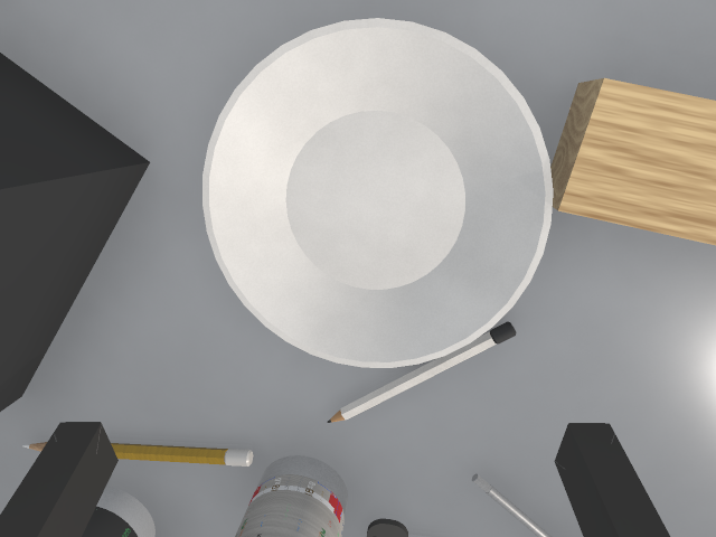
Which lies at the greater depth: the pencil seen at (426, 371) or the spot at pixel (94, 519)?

the spot at pixel (94, 519)

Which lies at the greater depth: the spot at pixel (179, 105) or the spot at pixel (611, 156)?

the spot at pixel (179, 105)

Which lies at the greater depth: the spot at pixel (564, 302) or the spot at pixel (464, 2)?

the spot at pixel (564, 302)

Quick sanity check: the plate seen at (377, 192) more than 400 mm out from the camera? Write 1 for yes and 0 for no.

0

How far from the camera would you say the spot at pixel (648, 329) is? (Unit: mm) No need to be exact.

approx. 220 mm

